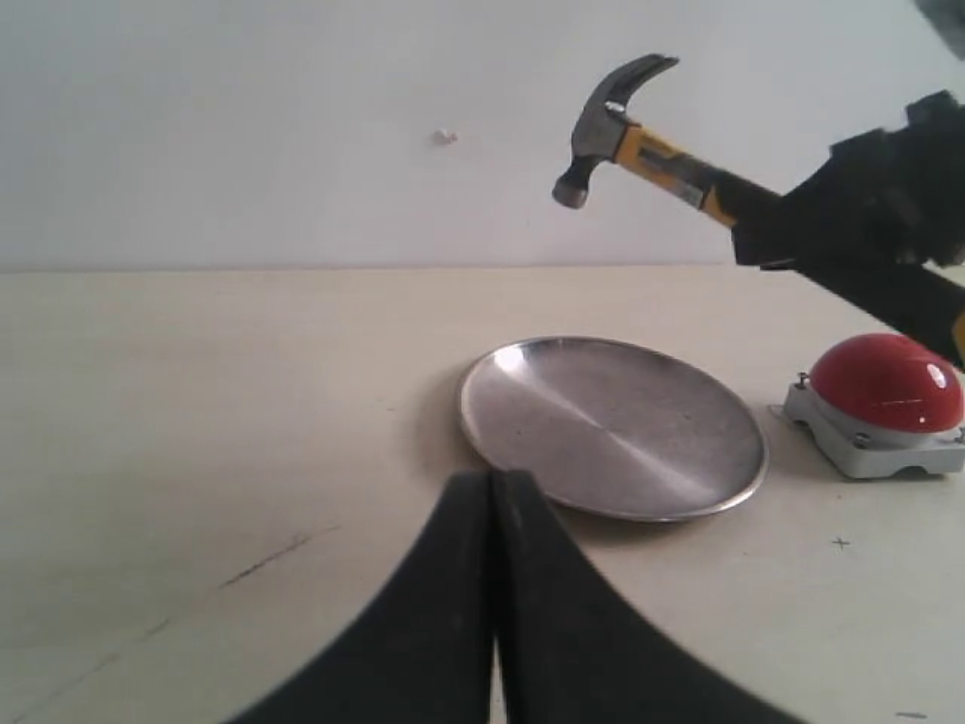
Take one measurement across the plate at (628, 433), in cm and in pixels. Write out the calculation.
Real span ≈ 19.6 cm
Edges: (458, 390), (764, 466)
Apparent span = sqrt((764 - 458)^2 + (466 - 390)^2) = 315 px
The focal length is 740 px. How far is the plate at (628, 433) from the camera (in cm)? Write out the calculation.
Distance = focal length * real span / apparent span = 740 * 19.6 / 315 = 46.0 cm
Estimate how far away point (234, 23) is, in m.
0.58
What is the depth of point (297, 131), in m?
0.63
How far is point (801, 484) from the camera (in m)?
0.46
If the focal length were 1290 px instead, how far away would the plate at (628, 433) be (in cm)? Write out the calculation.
Distance = focal length * real span / apparent span = 1290 * 19.6 / 315 = 80.3 cm
